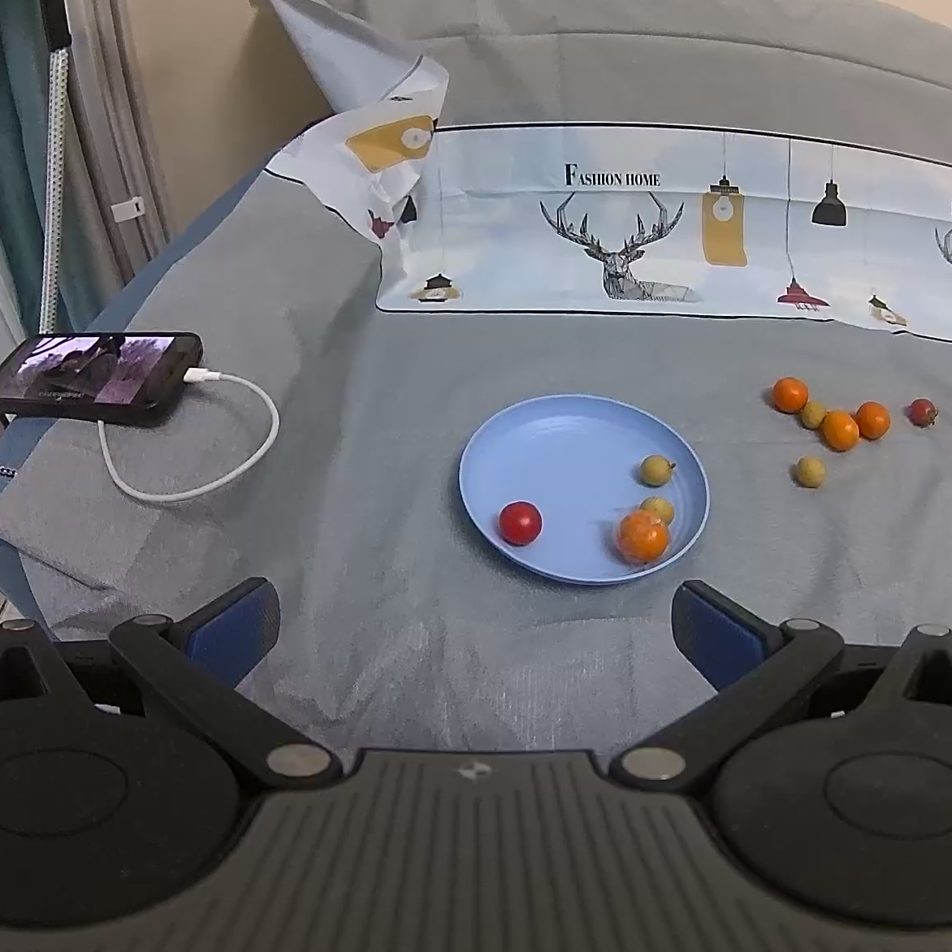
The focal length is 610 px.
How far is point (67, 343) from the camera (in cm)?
34.8
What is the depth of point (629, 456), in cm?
50.4
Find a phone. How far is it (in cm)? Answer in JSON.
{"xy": [115, 378], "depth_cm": 32.1}
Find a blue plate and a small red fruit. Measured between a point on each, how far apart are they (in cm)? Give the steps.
Blue plate: at (567, 455), depth: about 50.8 cm
Small red fruit: at (923, 411), depth: about 52.8 cm
Gap across the image: about 41.1 cm
Depth gap = 52.8 - 50.8 = 2.0 cm
Distance = sqrt(gap across the image^2 + depth gap^2) = sqrt(41.1^2 + 2.0^2) = 41.1 cm
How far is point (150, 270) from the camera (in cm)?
45.3
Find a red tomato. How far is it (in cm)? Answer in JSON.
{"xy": [521, 521], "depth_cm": 43.3}
